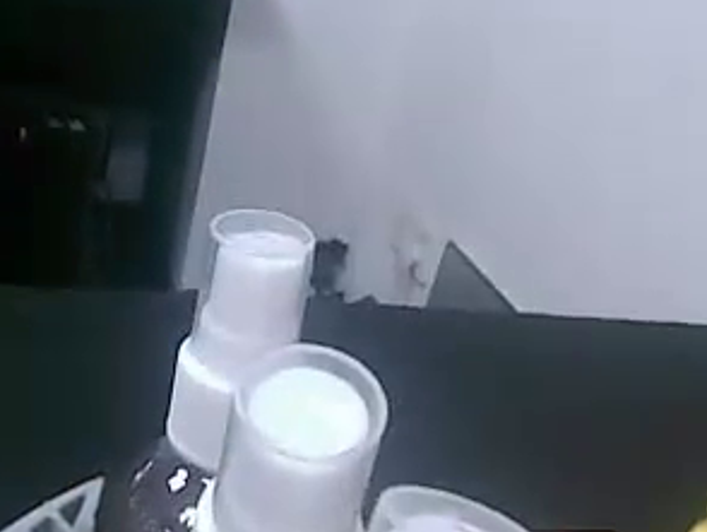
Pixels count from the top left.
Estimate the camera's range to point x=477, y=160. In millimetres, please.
1338
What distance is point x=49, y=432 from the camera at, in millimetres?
366
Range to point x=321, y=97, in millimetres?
1617
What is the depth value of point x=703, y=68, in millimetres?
1036
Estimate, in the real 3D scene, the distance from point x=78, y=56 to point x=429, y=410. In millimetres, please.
1059
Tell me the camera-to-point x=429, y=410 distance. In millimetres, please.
430
